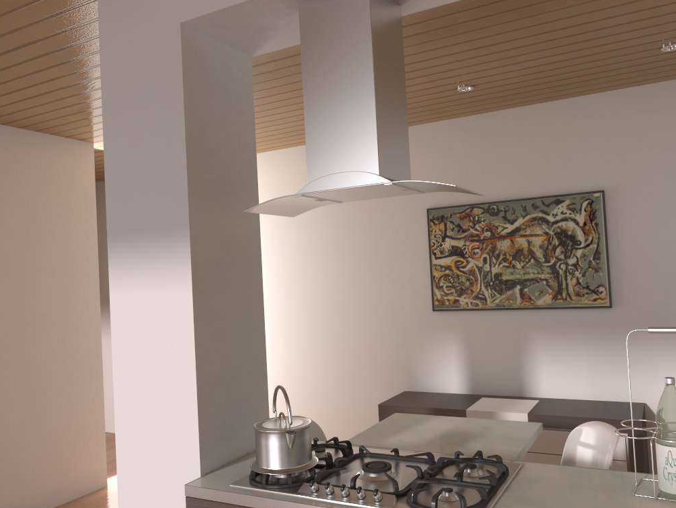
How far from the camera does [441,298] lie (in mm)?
4638

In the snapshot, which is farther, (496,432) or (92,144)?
(92,144)

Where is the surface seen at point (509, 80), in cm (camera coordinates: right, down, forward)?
(107, -108, 374)

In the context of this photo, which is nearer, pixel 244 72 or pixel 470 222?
pixel 244 72

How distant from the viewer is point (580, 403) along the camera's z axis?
400 cm

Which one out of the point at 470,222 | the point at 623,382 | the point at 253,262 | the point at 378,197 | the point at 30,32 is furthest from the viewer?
the point at 470,222

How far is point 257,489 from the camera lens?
1828 mm

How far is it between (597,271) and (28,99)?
3817 mm

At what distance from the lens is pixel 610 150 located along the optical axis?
408cm

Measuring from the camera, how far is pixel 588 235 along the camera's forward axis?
413 cm

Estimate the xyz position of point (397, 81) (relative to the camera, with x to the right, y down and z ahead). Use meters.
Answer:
(0.19, -0.56, 1.93)

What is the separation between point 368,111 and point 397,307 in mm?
3188

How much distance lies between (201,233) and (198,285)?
0.18 metres

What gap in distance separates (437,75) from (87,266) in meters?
2.99

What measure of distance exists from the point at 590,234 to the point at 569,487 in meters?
2.75

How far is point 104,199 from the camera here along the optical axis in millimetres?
6484

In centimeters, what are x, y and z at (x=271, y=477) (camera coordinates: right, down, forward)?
(-21, 71, 190)

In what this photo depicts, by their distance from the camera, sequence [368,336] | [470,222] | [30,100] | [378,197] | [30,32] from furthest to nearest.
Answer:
1. [368,336]
2. [470,222]
3. [30,100]
4. [30,32]
5. [378,197]

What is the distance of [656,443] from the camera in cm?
160

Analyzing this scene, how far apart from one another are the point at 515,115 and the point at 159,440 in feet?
11.2

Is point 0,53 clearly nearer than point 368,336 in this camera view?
Yes

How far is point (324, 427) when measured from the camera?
16.9 feet

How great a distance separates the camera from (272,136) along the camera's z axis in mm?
4892
